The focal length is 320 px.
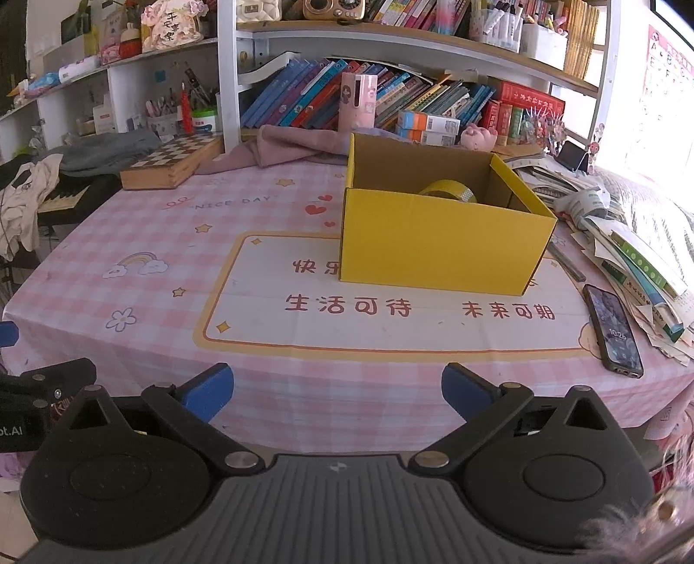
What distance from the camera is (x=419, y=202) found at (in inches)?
11.90

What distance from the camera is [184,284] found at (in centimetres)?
36.6

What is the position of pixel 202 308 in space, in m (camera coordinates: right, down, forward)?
(-0.147, 0.022, 0.337)

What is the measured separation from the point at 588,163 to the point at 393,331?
0.78 m

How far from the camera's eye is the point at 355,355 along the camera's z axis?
30.3 centimetres

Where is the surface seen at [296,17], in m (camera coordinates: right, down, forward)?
(-0.092, -0.640, 0.562)

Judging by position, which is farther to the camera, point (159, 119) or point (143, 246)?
point (159, 119)

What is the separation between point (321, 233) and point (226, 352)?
23.2cm

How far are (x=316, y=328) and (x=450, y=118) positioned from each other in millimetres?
653

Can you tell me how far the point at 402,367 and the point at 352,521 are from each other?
0.26 m

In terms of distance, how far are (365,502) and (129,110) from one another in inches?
45.63

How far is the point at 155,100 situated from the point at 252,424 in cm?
111.5

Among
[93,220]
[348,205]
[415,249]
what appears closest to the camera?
[348,205]

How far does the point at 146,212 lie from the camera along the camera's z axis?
1.656 ft

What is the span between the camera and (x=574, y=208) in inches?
20.04

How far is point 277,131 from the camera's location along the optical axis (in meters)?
0.66

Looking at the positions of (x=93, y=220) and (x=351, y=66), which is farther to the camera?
(x=351, y=66)

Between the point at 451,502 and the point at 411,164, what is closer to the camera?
the point at 451,502

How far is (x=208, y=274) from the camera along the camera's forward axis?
380 millimetres

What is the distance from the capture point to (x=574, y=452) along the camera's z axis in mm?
49

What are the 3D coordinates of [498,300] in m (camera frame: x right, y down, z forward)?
(0.203, 0.014, 0.369)

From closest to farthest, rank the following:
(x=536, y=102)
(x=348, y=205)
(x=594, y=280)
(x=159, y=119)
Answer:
(x=348, y=205) < (x=594, y=280) < (x=536, y=102) < (x=159, y=119)

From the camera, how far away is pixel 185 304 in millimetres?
340
